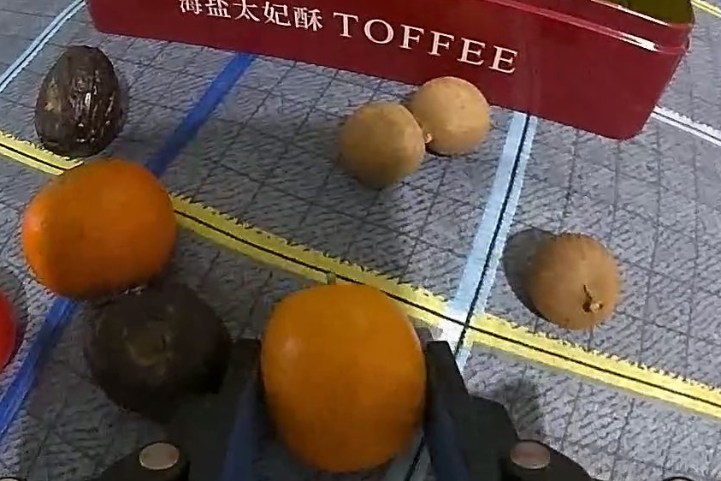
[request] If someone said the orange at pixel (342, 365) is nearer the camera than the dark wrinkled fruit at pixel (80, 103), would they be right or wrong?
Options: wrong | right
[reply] right
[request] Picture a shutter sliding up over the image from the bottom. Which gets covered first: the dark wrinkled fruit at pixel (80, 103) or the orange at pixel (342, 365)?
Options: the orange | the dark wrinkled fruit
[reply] the orange
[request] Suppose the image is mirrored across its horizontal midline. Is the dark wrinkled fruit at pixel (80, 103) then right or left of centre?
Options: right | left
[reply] left
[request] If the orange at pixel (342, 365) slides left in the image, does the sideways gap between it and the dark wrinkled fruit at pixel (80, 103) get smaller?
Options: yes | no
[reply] yes
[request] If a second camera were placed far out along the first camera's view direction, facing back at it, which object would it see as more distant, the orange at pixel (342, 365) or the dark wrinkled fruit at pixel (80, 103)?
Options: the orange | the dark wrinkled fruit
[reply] the orange
